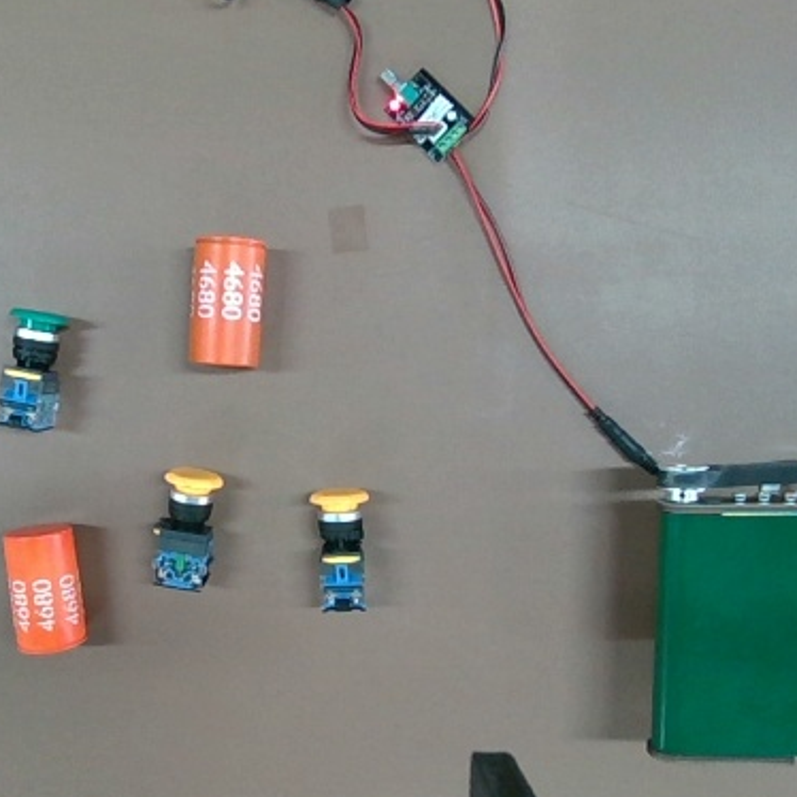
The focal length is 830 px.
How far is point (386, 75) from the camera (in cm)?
52.6
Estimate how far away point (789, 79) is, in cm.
51.1
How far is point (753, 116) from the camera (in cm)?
51.5
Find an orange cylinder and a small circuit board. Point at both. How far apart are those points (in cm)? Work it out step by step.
Orange cylinder: at (226, 267), depth: about 51.1 cm
Small circuit board: at (420, 101), depth: about 52.3 cm
Gap across the image: about 16.4 cm
Depth gap = 52.3 - 51.1 = 1.2 cm
Straight-line distance = sqrt(gap across the image^2 + depth gap^2) = sqrt(16.4^2 + 1.2^2) = 16.4 cm
